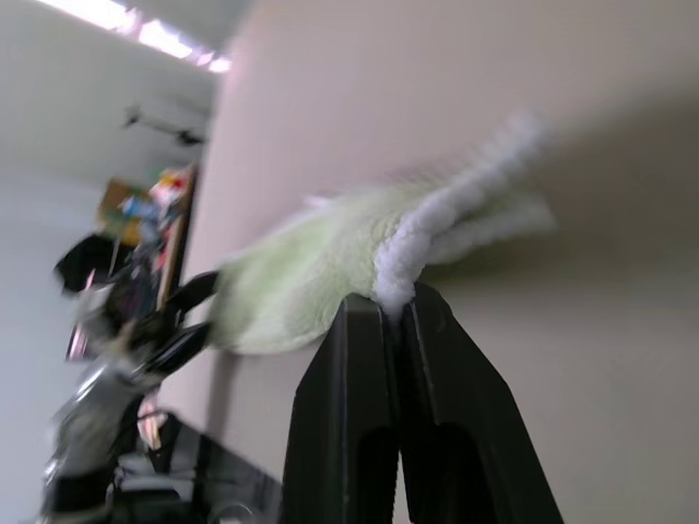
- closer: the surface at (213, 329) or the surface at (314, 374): the surface at (314, 374)
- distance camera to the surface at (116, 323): 34.4 cm
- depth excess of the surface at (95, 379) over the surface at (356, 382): 31.4 cm
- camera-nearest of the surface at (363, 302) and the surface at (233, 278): the surface at (363, 302)
